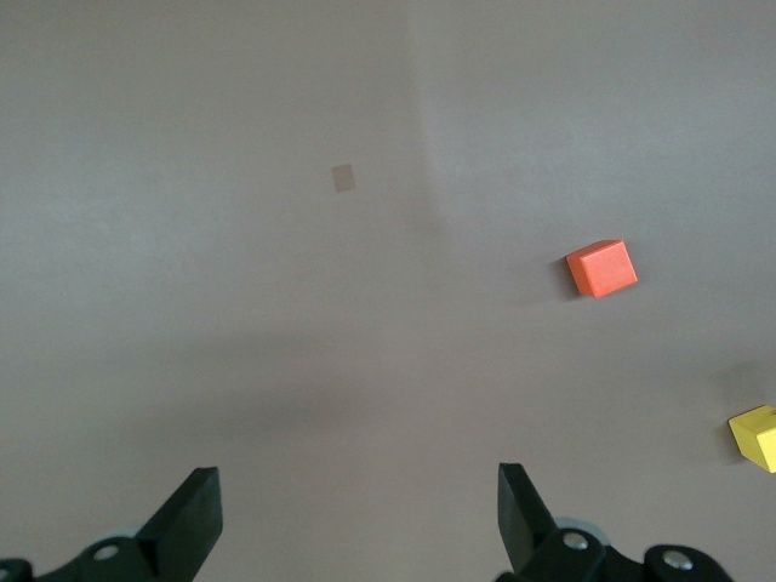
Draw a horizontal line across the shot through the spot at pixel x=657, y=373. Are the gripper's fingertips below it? yes
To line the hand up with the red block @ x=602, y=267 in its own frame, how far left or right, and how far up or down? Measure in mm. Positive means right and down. (238, -63)
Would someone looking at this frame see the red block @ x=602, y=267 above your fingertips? yes
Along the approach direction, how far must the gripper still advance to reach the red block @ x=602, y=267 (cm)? 35.1
